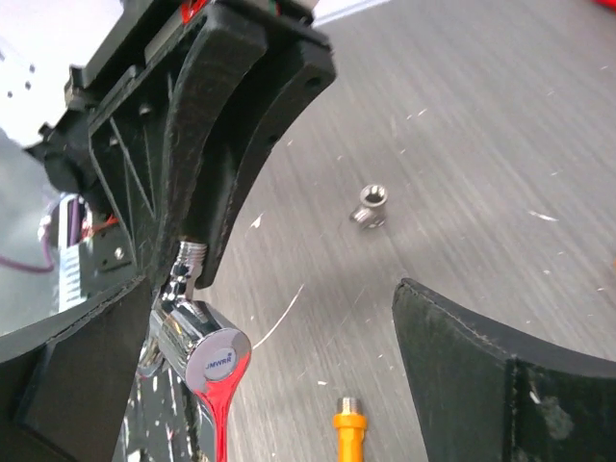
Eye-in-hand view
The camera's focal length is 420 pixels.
Q: If a perception system reported the orange-yellow faucet at pixel column 348, row 421's side relative to the gripper in the camera view with left and right swapped by a bug, which side would it report, left or right?
A: Left
Q: For a loop over y counting down from height-1 in top-left-origin pixel coordinates, which is reached first, the chrome faucet at pixel column 195, row 344 or the orange-yellow faucet at pixel column 348, row 421?
A: The orange-yellow faucet
Q: From the camera's view, which side of the orange-yellow faucet at pixel column 348, row 421, right or left, is farther from the gripper?
A: Right
Q: Mirror this picture across its horizontal midline: is the chrome faucet at pixel column 195, row 344 now left or right of centre?
A: Left
